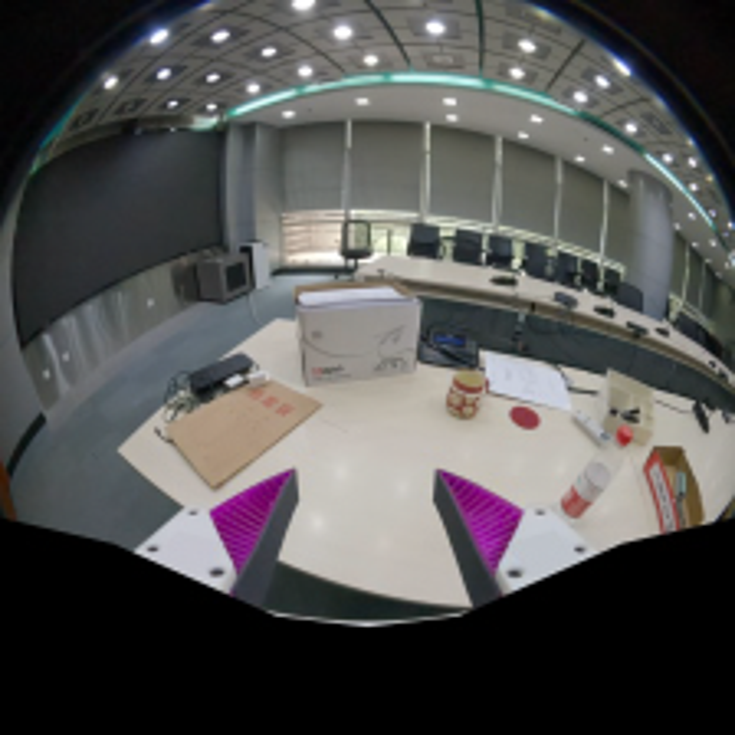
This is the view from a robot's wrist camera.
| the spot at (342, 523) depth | 42.2 cm |
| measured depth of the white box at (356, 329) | 71.0 cm |
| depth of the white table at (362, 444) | 58.5 cm |
